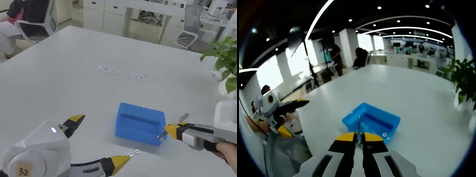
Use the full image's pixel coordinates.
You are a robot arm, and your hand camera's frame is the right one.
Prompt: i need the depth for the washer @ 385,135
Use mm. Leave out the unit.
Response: 232

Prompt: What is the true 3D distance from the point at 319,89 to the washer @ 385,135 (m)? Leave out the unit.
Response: 0.688

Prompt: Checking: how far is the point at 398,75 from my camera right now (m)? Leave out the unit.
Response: 0.657

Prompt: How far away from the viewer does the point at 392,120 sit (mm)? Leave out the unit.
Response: 248

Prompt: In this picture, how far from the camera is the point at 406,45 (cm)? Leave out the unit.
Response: 347.7

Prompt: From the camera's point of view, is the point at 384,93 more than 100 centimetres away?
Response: No.

